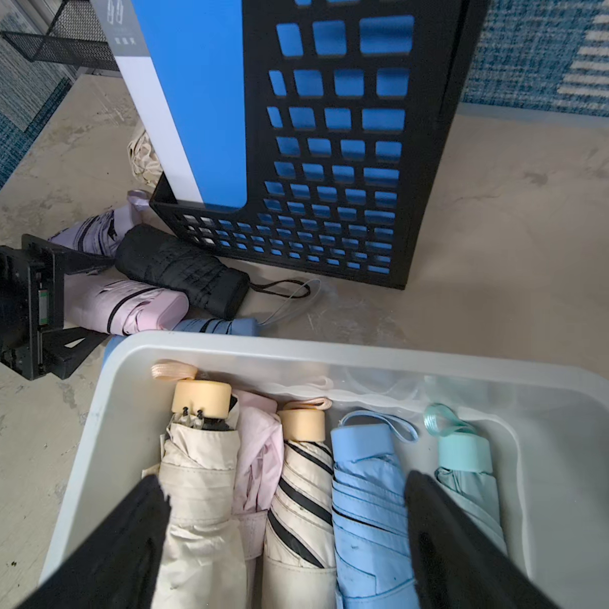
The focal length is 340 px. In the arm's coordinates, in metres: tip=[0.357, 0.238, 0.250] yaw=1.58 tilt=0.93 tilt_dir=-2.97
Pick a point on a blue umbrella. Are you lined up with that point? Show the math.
Blue umbrella: at (376, 580)
Going straight down, the gripper lands at: (338, 485)
Gap right in the image ≈ 0.023 m
Gap up in the image ≈ -0.051 m
Image right, in the arm's axes = (cos(yaw), sin(yaw)) = (cos(1.58), sin(1.58)) = (-0.009, 1.000)
Image up, in the arm's axes = (-sin(yaw), cos(yaw)) = (-1.000, -0.009)
Move = gap right * image right + gap up * image up = 0.023 * (-0.009, 1.000) + (-0.051) * (-1.000, -0.009) = (0.051, 0.023) m
New position = tip + move = (0.357, 0.238) + (0.051, 0.023) = (0.408, 0.261) m
Distance to move = sqrt(0.051^2 + 0.023^2) = 0.056 m
Lined up (within 0.02 m)? 0.056 >= 0.02, so no
